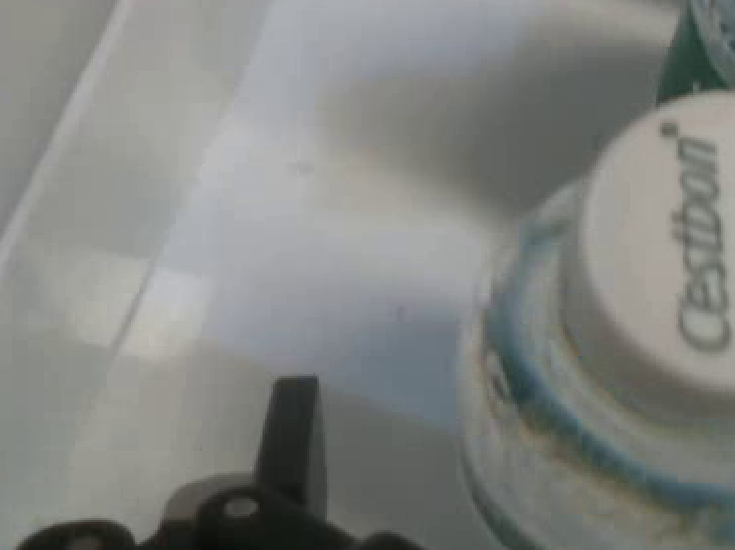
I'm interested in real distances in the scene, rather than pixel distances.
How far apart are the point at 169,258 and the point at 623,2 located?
0.472 ft

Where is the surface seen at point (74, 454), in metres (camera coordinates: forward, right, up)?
(0.314, -0.076, -0.046)

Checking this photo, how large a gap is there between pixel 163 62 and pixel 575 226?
0.590ft

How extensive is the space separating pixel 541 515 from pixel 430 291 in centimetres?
14.4

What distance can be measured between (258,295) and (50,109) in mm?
85

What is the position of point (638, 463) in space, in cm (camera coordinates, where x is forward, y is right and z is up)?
(14.8, 3.3, -2.3)

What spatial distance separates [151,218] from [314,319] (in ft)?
0.164

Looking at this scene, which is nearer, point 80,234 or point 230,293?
point 80,234

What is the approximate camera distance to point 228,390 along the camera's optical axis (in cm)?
31.4

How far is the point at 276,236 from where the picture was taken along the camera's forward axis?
323mm

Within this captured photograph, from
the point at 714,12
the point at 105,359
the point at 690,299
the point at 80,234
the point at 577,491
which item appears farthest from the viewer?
the point at 105,359

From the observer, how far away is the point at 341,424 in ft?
1.012

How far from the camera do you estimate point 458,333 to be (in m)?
0.312

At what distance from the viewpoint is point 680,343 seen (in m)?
0.117

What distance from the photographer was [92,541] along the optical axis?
12.2 cm

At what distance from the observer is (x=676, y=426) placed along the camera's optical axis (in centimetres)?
13.3

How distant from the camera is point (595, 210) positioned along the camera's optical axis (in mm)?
121

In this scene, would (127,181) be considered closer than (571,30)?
Yes

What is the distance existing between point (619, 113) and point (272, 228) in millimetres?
99

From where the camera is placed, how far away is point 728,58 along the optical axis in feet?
0.714

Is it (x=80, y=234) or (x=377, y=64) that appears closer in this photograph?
(x=80, y=234)

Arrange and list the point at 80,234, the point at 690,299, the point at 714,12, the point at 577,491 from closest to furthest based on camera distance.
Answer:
the point at 690,299 < the point at 577,491 < the point at 714,12 < the point at 80,234

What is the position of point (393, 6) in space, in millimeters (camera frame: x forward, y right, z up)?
(337, 7, 77)
